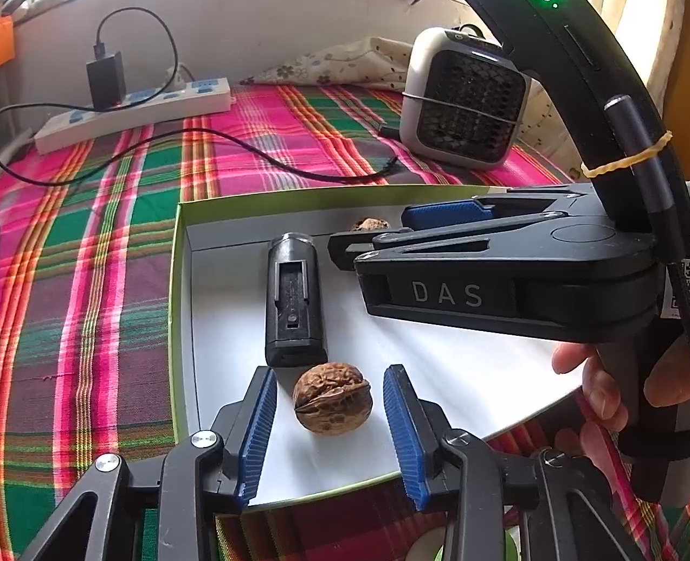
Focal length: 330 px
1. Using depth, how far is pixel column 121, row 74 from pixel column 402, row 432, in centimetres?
Approximately 44.2 centimetres.
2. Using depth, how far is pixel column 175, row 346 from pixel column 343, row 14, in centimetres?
Approximately 54.9 centimetres.
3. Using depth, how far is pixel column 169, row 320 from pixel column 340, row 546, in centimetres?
Approximately 10.7 centimetres.
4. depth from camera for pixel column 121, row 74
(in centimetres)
27.3 centimetres, roughly.
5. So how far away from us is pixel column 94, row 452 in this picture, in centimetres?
It's roughly 9.8 centimetres from the lens.
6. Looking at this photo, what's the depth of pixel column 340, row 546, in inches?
Estimated at 3.8 inches.
